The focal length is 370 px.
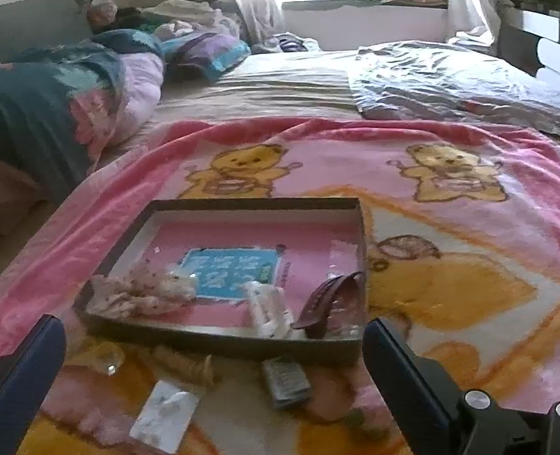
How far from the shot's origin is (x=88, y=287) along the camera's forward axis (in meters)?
0.38

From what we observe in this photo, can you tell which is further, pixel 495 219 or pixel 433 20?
pixel 433 20

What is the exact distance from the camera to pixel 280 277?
41.1 centimetres

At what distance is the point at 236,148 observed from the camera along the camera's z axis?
0.73 meters

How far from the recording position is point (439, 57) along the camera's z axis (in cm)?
133.0

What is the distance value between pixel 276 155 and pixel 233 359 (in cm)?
43.3

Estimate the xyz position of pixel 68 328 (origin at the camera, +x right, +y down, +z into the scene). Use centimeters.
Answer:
(-24.2, 12.1, 36.6)

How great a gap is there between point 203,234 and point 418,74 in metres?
0.99

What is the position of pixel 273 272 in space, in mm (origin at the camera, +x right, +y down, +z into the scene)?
(-6, 51, 419)

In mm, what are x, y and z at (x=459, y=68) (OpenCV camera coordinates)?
(697, -576, 1172)

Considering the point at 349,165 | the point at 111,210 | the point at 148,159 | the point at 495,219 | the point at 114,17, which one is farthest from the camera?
the point at 114,17

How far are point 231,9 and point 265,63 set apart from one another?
47.68 inches

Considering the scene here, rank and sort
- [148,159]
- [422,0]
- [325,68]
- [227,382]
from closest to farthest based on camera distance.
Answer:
[227,382] → [148,159] → [325,68] → [422,0]

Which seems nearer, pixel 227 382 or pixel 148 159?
pixel 227 382

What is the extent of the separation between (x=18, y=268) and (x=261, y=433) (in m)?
0.44

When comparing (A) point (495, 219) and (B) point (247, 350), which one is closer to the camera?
(B) point (247, 350)

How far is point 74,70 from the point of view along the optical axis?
0.61m

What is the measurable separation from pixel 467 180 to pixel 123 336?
544 mm

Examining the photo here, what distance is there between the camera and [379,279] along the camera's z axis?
40.4cm

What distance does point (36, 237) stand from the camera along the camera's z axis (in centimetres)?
50.5

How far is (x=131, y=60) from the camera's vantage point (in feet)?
3.18

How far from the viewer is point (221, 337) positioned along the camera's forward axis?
1.015 ft

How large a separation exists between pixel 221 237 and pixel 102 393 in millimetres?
257
